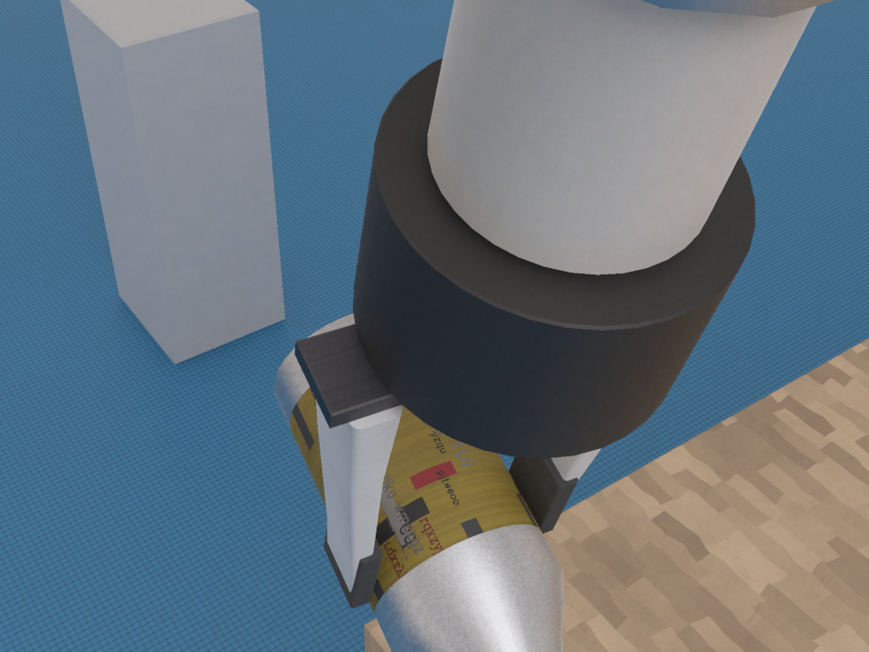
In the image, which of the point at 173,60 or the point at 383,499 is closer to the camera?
the point at 383,499

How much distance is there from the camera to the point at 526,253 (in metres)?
0.21

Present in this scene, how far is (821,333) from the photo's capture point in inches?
80.10

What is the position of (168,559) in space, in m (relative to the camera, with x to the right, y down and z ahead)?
(-0.373, 0.327, 1.632)

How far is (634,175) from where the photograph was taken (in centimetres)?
18.9

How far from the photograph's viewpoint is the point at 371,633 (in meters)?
0.61

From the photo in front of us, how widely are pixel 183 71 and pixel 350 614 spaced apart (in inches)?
31.19

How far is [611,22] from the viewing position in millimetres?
166

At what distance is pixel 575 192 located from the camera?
194 mm

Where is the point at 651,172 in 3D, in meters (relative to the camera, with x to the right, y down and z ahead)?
(0.035, -0.025, 0.189)

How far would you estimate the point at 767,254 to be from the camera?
2.21 metres

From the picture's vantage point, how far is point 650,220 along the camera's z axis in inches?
7.88

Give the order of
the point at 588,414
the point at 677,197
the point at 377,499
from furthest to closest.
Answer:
the point at 377,499
the point at 588,414
the point at 677,197

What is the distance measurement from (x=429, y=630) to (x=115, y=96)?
147.8 cm

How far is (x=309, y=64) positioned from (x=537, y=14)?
105.56 inches

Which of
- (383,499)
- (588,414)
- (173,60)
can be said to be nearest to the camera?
(588,414)

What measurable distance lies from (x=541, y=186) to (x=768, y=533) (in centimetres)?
52.3

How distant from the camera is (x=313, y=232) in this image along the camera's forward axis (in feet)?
7.36

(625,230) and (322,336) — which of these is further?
(322,336)

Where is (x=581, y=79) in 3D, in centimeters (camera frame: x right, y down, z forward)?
(2.2, -3.7, 17.5)

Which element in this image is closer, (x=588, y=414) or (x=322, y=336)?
(x=588, y=414)

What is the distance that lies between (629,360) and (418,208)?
4.9cm

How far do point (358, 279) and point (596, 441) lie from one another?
0.06m
